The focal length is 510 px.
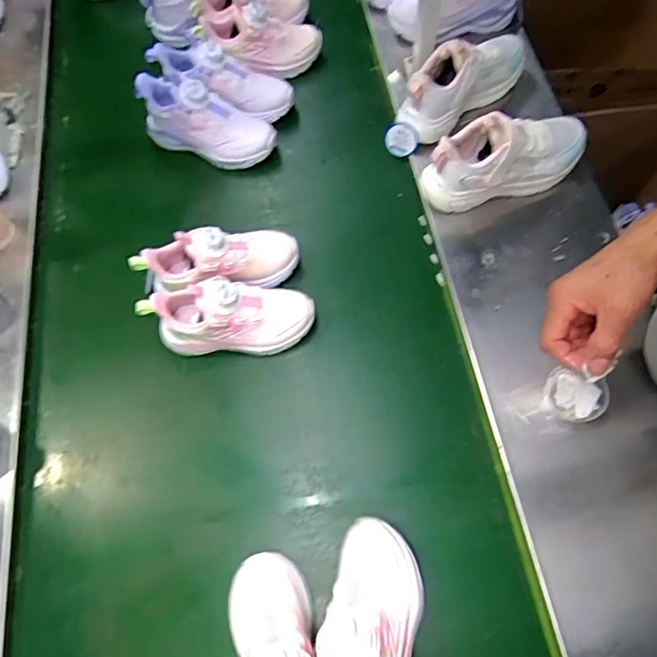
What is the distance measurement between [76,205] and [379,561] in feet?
2.19

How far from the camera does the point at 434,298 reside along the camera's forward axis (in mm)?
695

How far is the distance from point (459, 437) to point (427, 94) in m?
0.45

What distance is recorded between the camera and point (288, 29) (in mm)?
814

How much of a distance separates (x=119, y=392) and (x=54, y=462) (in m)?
0.11

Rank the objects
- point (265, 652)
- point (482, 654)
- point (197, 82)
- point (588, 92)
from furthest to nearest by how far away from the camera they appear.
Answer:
point (588, 92), point (197, 82), point (482, 654), point (265, 652)

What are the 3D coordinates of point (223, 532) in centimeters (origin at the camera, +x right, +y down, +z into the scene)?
(-12.2, 23.9, 59.5)

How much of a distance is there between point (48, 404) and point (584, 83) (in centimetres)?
117.0

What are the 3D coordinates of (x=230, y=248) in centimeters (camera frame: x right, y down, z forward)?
(-12.5, -10.1, 65.0)

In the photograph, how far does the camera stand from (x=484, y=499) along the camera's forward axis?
1.939ft

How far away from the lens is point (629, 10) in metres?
1.27

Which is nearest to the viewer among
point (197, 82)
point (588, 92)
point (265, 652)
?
point (265, 652)

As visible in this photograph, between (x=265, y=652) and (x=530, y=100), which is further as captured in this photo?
(x=530, y=100)

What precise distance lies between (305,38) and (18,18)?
2.057 ft

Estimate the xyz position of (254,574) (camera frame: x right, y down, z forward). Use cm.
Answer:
(-7.8, 25.8, 53.3)

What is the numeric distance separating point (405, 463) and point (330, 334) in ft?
0.64

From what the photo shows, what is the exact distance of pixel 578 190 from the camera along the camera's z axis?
696 mm

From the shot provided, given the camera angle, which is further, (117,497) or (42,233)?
(42,233)

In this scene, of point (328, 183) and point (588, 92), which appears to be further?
point (588, 92)

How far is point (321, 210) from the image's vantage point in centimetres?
76.3

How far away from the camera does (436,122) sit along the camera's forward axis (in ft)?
2.36

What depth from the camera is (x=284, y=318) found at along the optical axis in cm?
64.6

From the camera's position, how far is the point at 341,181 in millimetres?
784
